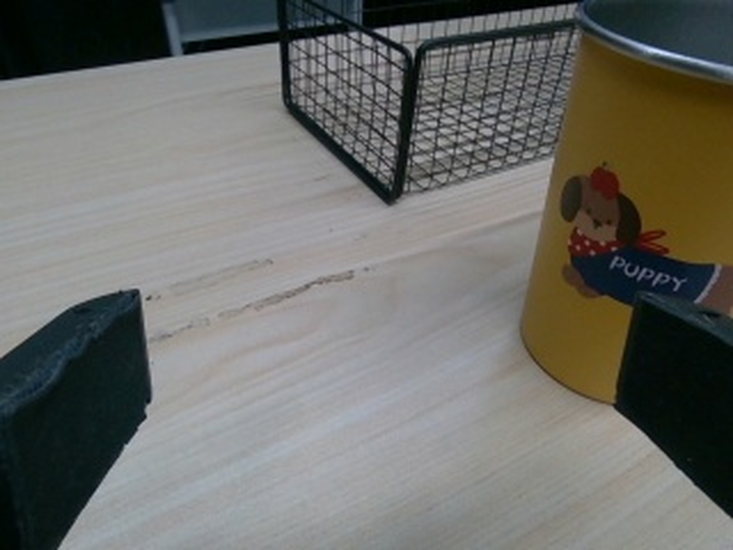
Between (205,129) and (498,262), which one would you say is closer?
(498,262)

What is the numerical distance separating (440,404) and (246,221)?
13.8 centimetres

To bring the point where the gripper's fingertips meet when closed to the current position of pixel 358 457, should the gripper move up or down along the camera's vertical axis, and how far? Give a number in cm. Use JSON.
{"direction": "down", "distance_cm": 5.0}

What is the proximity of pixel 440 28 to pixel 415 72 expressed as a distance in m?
0.366

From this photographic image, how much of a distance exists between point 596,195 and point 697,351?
6.7 centimetres

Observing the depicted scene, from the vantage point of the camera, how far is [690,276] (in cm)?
12.9

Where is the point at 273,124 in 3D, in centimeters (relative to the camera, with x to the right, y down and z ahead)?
(-6.4, -10.3, 33.7)

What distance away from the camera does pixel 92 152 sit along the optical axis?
0.299m

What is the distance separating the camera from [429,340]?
195 mm

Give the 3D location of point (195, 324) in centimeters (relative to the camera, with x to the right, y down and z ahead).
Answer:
(-6.9, 2.0, 19.6)

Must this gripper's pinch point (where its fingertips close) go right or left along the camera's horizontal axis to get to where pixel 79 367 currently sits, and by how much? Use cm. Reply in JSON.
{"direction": "left", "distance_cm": 4.4}

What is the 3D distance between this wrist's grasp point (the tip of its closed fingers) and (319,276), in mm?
111

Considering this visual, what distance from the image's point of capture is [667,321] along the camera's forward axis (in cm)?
8.2

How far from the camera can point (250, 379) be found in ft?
0.583

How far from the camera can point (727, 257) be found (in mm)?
123

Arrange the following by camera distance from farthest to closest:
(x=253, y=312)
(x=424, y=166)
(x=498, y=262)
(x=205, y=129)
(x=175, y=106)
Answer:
(x=175, y=106) → (x=205, y=129) → (x=424, y=166) → (x=498, y=262) → (x=253, y=312)

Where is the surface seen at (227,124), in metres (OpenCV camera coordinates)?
(-0.095, -0.103, 0.335)

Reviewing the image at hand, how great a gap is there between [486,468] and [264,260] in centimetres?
13.0

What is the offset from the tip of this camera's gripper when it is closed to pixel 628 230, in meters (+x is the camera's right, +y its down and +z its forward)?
(0.064, -0.019, 0.017)

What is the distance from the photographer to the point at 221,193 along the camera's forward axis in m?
0.269

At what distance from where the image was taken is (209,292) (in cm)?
21.1

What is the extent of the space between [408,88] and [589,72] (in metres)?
0.110

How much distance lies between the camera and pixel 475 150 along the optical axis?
0.318 m

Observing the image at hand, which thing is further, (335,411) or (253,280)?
(253,280)

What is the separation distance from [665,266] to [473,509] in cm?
8.5

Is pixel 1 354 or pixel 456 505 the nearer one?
pixel 456 505

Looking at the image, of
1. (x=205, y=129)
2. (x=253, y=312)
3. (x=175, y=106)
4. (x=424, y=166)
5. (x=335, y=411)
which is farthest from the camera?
(x=175, y=106)
